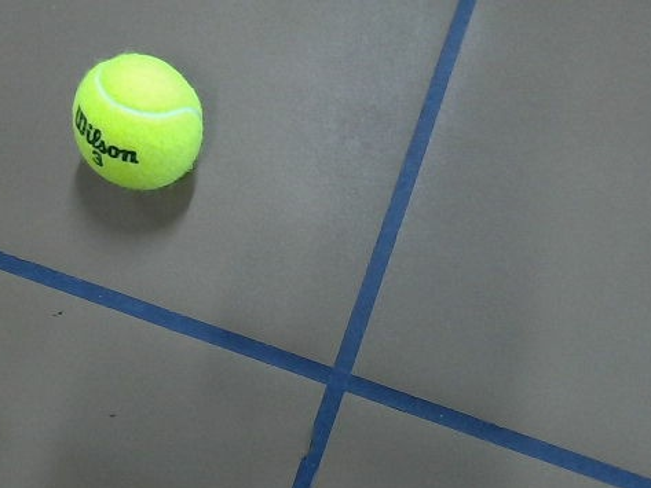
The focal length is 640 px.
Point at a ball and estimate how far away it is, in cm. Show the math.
Pixel: (136, 113)
Edge pixels: (138, 54), (138, 189)
Size in pixels = 189 - 54 = 135 px
Actual size ≈ 6.6 cm
Depth = focal length · actual size / size in pixels = 640 · 6.6 / 135 = 31.3 cm
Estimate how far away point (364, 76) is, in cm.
37.9
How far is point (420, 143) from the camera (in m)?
0.371
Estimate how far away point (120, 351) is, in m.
0.353
